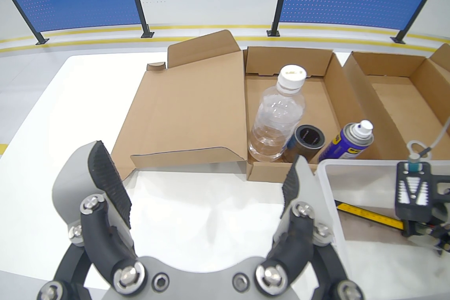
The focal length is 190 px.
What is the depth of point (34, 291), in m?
0.266
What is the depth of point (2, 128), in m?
1.526
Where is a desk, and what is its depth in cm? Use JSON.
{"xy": [205, 208], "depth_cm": 32.5}
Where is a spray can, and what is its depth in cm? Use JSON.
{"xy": [347, 144], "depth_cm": 28.2}
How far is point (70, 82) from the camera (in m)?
0.525
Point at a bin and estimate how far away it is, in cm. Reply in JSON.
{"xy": [361, 165], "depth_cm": 25.3}
